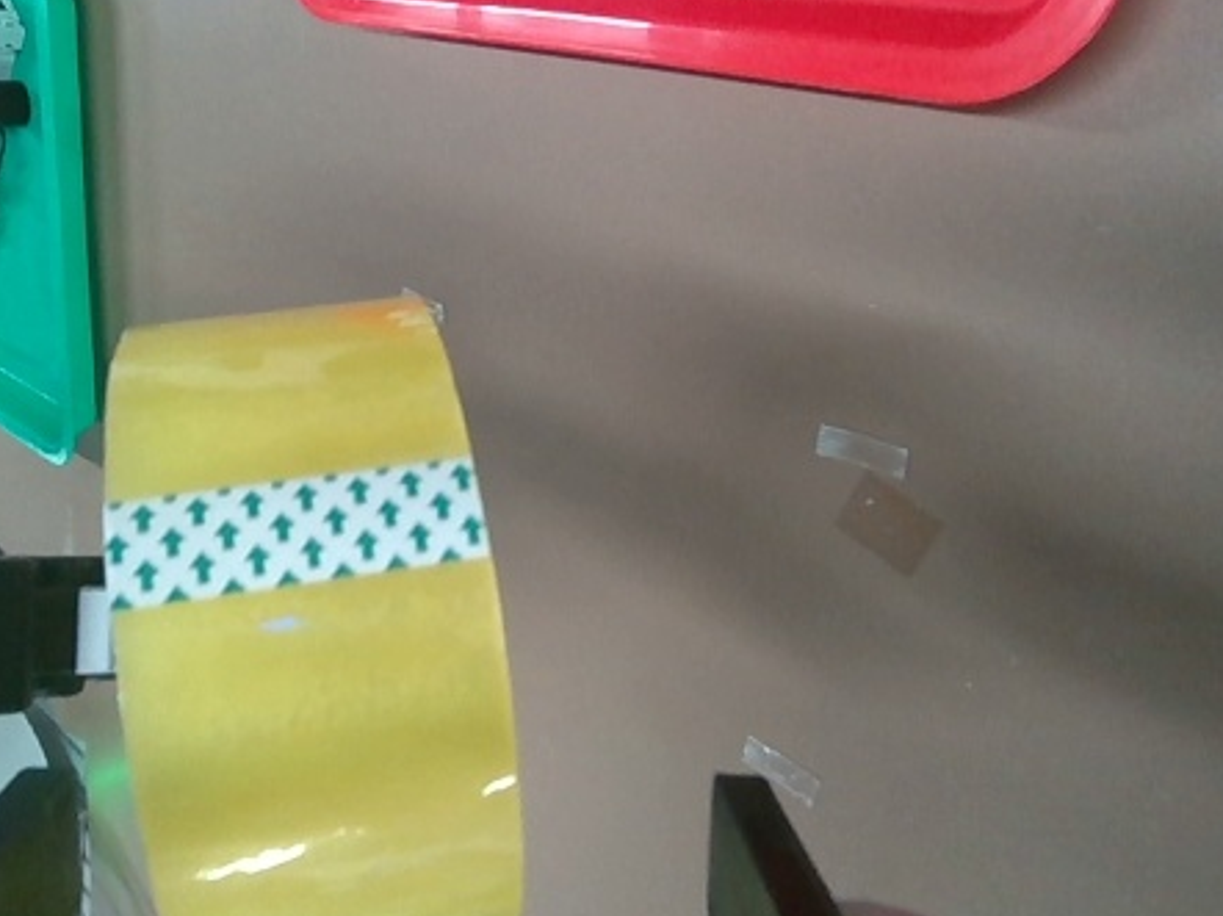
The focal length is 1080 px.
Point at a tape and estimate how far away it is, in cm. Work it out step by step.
Location: (322, 654)
Opposite edges: (117, 667), (502, 621)
Size in the image = √((502 − 117)² + (667 − 621)²) = 388 px
Actual size ≈ 6.6 cm
Distance from the camera = focal length × actual size / size in the image = 1080 × 6.6 / 388 = 18.4 cm
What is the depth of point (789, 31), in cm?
31.7
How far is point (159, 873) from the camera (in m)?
0.18
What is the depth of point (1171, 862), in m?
0.31
